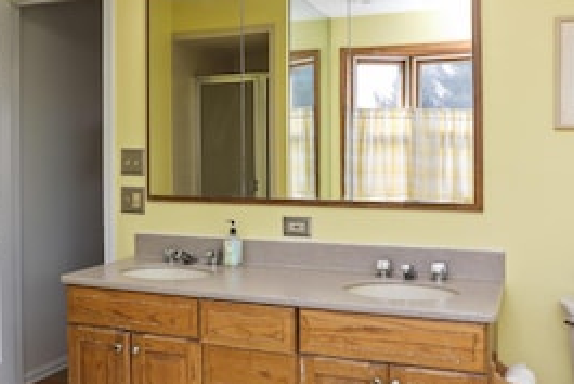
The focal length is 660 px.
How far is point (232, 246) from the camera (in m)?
2.94
